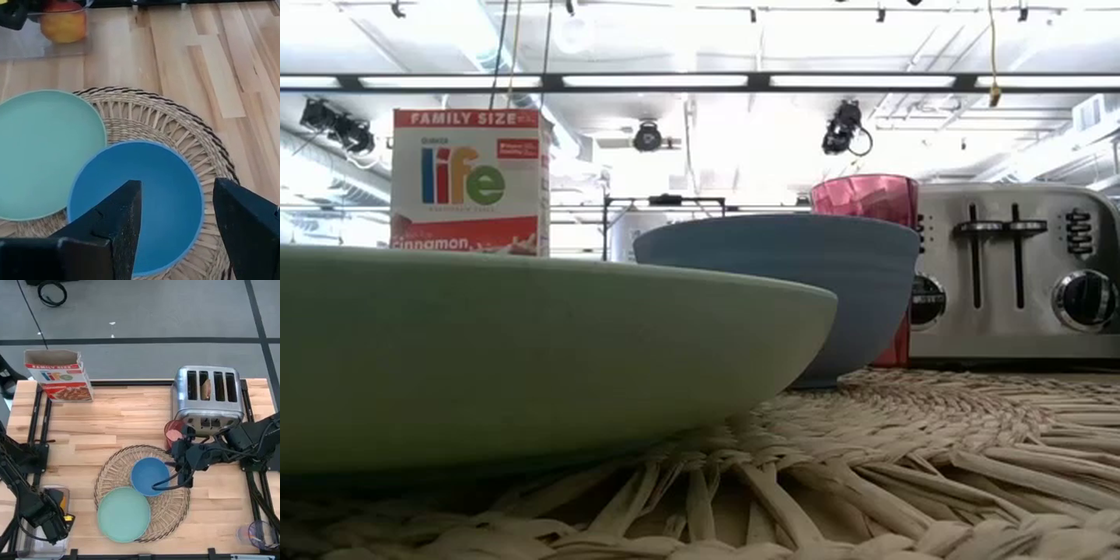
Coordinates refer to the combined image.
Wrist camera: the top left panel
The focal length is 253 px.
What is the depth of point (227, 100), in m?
0.45
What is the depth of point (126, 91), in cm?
43.7
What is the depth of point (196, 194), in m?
0.29
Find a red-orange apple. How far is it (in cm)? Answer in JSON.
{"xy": [62, 22], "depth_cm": 44.0}
